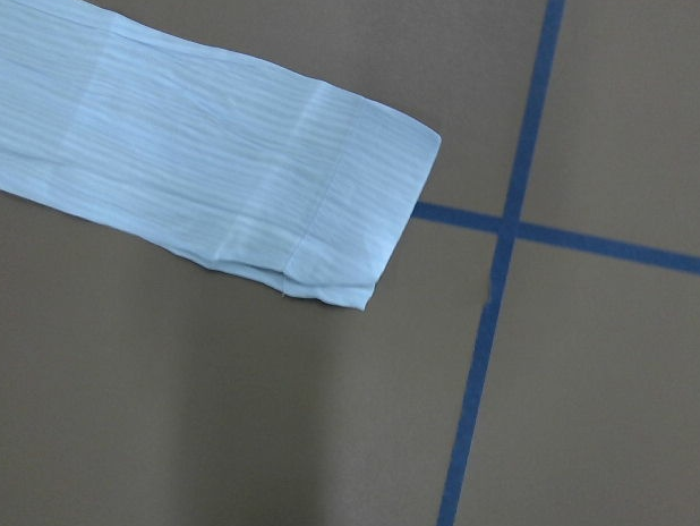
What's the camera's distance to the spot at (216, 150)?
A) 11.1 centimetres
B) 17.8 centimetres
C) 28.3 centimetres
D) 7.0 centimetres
C
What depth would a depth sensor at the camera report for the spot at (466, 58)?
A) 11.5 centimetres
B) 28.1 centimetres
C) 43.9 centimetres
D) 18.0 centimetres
B
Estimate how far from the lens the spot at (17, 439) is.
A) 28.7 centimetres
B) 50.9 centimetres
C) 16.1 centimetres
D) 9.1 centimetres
A
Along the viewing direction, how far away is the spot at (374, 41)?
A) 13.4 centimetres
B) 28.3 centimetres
B
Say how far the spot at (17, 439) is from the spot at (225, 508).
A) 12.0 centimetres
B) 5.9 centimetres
A
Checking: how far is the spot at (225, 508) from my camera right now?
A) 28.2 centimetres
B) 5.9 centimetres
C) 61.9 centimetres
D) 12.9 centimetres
A
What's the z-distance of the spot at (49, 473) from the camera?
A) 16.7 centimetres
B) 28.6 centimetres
B
